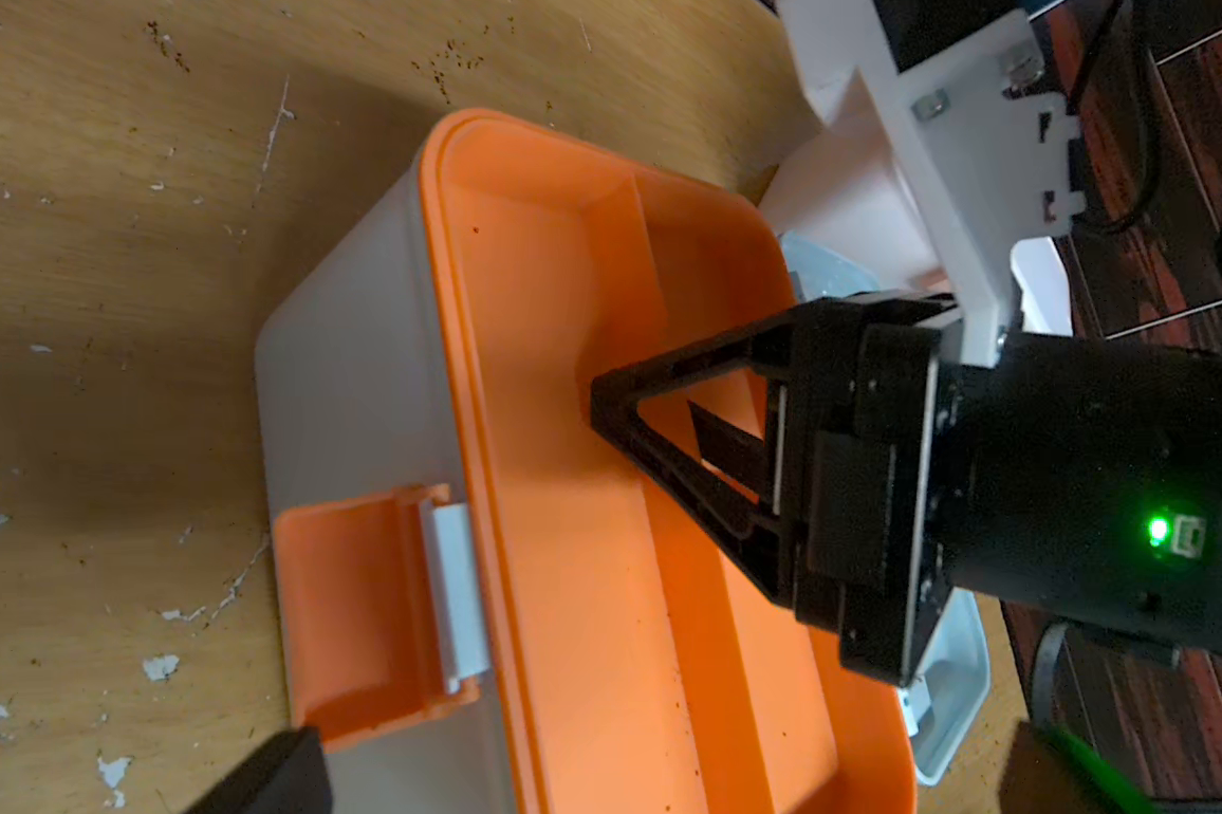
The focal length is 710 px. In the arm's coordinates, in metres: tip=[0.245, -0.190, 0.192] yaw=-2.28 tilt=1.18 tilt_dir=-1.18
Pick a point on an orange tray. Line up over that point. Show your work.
Orange tray: at (716, 779)
Spot straight below the gripper: (180, 774)
Error right in the image ≈ 0.101 m
Error up in the image ≈ -0.002 m
Image right, in the arm's axes = (cos(yaw), sin(yaw)) = (cos(-2.28), sin(-2.28)) = (-0.651, -0.759)
Image up, in the arm's axes = (-sin(yaw), cos(yaw)) = (0.759, -0.651)
Move = error right × image right + error up × image up = 0.101 × (-0.651, -0.759) + (-0.002) × (0.759, -0.651) = (-0.067, -0.075) m
New position = tip + move = (0.245, -0.190) + (-0.067, -0.075) = (0.178, -0.265) m
Length of the move = √((-0.067)² + (-0.075)²) = 0.101 m
Lined up already (within 0.02 m)? 0.101 ≥ 0.02, so no
